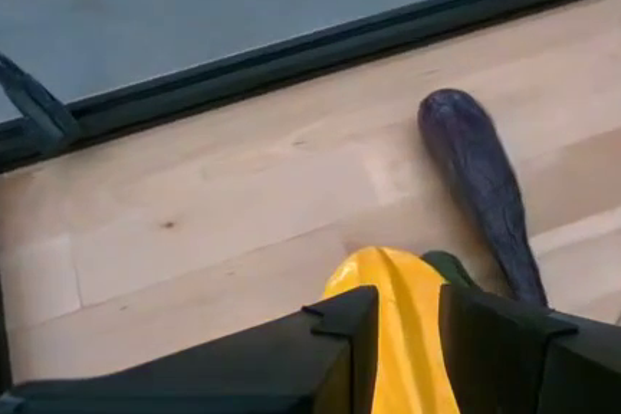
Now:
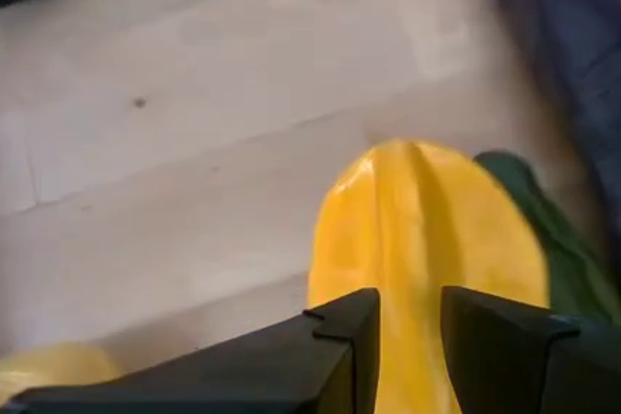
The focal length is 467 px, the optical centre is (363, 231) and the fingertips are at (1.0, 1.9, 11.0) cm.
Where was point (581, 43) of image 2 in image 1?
[483, 177]
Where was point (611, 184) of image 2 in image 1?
[512, 270]
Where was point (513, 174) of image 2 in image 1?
[448, 266]
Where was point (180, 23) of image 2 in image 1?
[201, 165]
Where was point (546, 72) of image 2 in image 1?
[461, 200]
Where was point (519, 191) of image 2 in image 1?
[452, 280]
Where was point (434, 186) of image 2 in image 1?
[398, 276]
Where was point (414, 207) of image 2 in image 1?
[389, 291]
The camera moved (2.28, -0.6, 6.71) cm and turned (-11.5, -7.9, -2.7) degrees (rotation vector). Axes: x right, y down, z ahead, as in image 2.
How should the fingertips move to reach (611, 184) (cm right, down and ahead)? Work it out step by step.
Match in image 1: (512, 270)
Lens distortion: small, but the shift is too small to rely on once the turn is undone
Depth ≈ 15.9 cm
Right of the camera = (x − centre x) × depth ÷ focal length = (611 − 363) × 15.9 ÷ 467 = 8.4 cm
Down from the camera = (y − centre y) × depth ÷ focal length = (184 − 231) × 15.9 ÷ 467 = -1.6 cm
From the fingertips = (right, down, depth) − fingertips = (8.4, -1.6, 15.9) − (1.0, 1.9, 11.0) = (7.4, -3.5, 4.9) cm
If I closed now, would that point be between the fingertips? no
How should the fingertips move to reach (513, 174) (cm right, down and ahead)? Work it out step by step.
Match in image 1: (448, 266)
Lens distortion: small
With the camera's turn undone = (448, 266) rotated by (11.5, 7.9, 2.7) degrees = (518, 177)
Parallax in x = 518 − 513 = 5 px, too small to triangulate
Depth ≈ 16.9 cm
Right of the camera = (x − centre x) × depth ÷ focal length = (513 − 363) × 16.9 ÷ 467 = 5.4 cm
Down from the camera = (y − centre y) × depth ÷ focal length = (174 − 231) × 16.9 ÷ 467 = -2.1 cm
From the fingertips = (right, down, depth) − fingertips = (5.4, -2.1, 16.9) − (1.0, 1.9, 11.0) = (4.4, -4.0, 5.9) cm
If I closed now, would that point be between the fingertips? no
